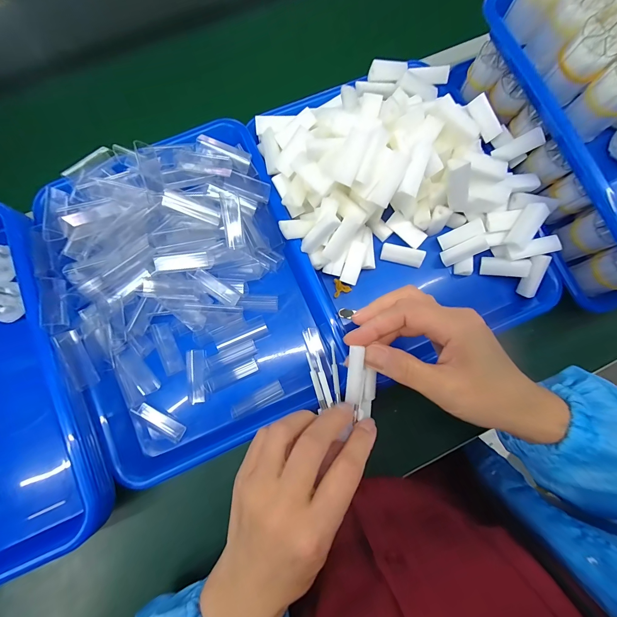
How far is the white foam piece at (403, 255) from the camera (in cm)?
33.3
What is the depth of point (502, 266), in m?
0.321
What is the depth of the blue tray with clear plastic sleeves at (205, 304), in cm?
30.8
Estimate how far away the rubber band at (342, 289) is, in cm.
33.0
